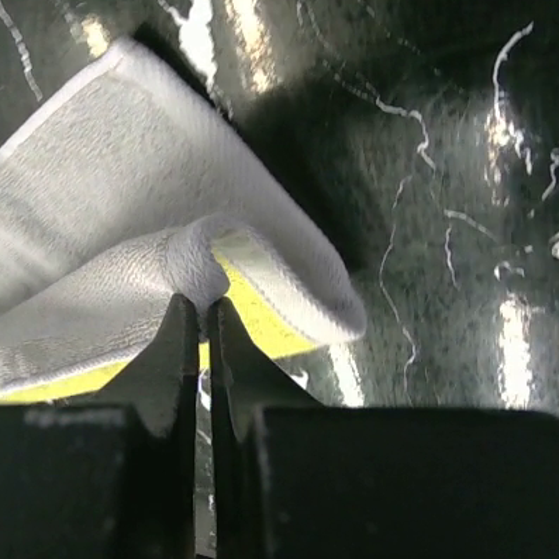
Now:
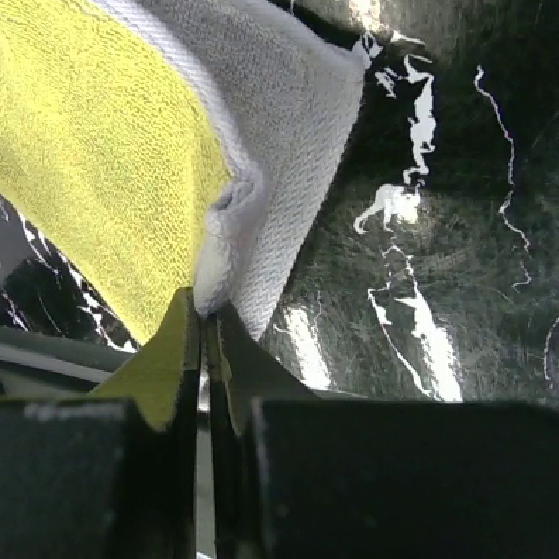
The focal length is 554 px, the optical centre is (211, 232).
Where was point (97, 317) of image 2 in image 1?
hidden
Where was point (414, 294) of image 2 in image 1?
hidden
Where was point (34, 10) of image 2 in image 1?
hidden
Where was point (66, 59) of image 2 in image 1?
hidden
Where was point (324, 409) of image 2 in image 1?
on the gripper
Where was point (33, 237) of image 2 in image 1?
hidden
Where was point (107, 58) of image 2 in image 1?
hidden
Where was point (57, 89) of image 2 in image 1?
hidden
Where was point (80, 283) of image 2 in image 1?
hidden
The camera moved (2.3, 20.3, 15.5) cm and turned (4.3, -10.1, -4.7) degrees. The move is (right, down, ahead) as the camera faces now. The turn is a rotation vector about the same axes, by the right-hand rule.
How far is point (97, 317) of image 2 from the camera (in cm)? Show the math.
Match in image 1: hidden, so can't triangulate
Depth ≈ 27.2 cm
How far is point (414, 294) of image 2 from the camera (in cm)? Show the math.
Match in image 1: hidden, so can't triangulate
Depth ≈ 16.3 cm
